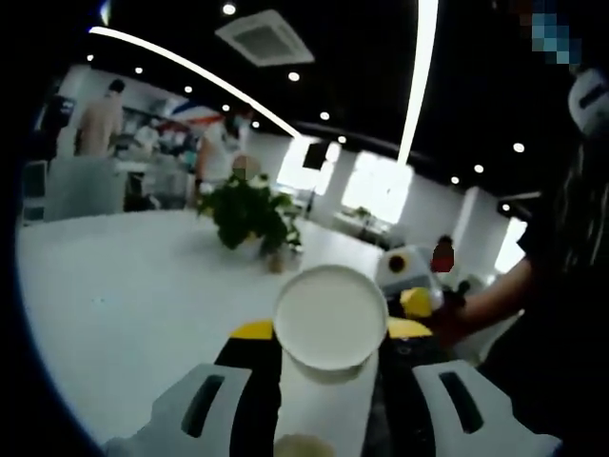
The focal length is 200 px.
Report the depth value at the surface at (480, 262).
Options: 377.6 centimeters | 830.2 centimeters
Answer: 377.6 centimeters
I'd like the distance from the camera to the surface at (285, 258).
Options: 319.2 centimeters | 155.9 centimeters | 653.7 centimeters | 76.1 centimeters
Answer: 76.1 centimeters
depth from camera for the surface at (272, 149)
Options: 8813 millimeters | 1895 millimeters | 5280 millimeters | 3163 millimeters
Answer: 5280 millimeters
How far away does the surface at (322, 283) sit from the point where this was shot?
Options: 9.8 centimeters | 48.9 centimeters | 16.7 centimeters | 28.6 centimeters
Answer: 9.8 centimeters
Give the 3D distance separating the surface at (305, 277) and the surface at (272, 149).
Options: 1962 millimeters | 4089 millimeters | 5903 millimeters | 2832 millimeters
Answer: 5903 millimeters
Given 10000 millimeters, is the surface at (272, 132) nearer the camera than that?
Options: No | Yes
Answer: Yes
